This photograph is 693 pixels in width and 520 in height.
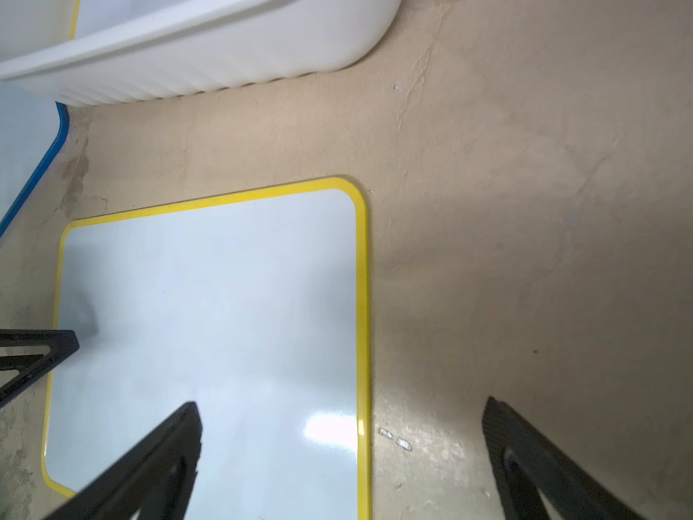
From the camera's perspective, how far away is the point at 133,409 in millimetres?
219

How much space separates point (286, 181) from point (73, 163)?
0.258 metres

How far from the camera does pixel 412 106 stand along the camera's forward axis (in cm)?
15.4

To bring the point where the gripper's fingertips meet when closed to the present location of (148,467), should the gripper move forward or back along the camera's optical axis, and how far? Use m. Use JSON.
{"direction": "back", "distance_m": 0.025}

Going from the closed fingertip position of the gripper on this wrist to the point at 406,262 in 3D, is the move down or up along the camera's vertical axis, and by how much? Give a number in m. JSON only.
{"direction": "up", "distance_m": 0.049}

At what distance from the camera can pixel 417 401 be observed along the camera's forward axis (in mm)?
142

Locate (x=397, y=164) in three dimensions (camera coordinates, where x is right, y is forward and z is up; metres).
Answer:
(0.027, 0.155, 0.048)

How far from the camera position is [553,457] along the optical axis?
0.231 ft

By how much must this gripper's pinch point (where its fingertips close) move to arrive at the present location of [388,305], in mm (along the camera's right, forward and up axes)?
(22, 56, 28)

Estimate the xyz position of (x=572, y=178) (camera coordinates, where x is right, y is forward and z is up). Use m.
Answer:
(0.096, 0.125, 0.032)

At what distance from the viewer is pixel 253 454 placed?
0.576 ft

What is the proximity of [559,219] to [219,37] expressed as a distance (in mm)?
172

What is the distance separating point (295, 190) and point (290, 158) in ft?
0.067

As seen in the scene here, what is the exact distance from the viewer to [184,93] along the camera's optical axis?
0.692ft

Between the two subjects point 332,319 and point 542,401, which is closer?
point 542,401

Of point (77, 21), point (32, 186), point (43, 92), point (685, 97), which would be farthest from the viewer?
point (32, 186)

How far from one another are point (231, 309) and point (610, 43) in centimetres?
23.0

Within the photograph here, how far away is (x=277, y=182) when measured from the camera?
0.607 ft

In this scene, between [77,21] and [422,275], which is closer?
[422,275]

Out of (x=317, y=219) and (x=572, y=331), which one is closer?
(x=572, y=331)

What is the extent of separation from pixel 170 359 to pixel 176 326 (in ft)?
0.073

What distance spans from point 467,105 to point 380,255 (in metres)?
0.081

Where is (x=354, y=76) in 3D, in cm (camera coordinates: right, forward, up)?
(0.5, 16.9, 10.0)

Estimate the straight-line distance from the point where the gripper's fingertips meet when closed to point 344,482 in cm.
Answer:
8.2

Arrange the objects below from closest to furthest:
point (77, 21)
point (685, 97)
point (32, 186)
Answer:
point (685, 97)
point (77, 21)
point (32, 186)

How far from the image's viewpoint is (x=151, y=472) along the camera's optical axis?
71mm

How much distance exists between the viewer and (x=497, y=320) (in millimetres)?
132
